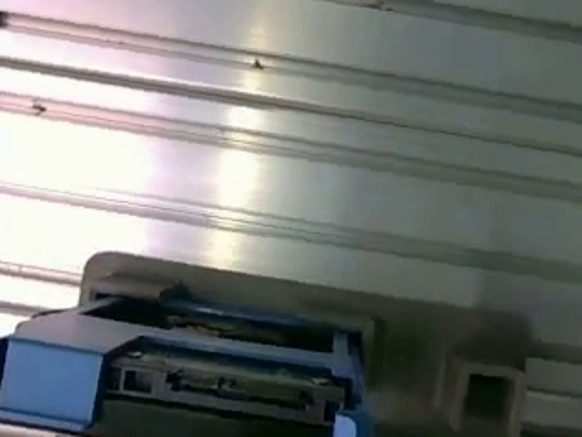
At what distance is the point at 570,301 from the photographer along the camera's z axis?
35.5 centimetres

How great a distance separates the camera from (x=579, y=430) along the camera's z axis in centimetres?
35.5

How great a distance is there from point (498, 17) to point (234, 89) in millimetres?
138

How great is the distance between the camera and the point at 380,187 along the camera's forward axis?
1.188ft

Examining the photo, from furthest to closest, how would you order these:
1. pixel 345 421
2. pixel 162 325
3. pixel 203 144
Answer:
pixel 203 144 > pixel 162 325 > pixel 345 421

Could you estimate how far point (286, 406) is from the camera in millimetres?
208

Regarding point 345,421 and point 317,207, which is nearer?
point 345,421

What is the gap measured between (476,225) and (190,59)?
16.5cm

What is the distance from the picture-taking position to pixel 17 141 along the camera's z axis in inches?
14.75

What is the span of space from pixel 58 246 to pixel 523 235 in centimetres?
23.1

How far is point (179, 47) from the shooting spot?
373 mm

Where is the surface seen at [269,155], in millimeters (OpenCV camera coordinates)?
(-10, -31, 366)

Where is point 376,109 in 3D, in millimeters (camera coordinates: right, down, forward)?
(43, -54, 363)

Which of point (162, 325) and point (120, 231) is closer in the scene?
point (162, 325)

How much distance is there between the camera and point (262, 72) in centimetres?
36.7

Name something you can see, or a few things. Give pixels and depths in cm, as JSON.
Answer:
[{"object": "disk", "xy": [174, 380], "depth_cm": 21.1}]

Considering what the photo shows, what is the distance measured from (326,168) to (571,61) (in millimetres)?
135

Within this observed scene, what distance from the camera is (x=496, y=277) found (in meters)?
0.357
